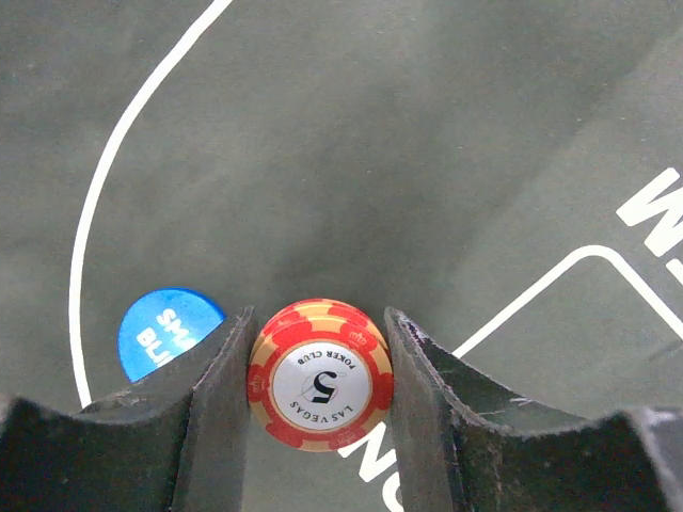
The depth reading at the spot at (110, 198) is 180mm.
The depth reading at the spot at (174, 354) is 180mm.
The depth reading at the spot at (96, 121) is 177mm.
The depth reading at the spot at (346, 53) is 164mm.
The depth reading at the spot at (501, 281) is 168mm.
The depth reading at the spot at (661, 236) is 161mm.
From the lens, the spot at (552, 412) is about 74mm away.
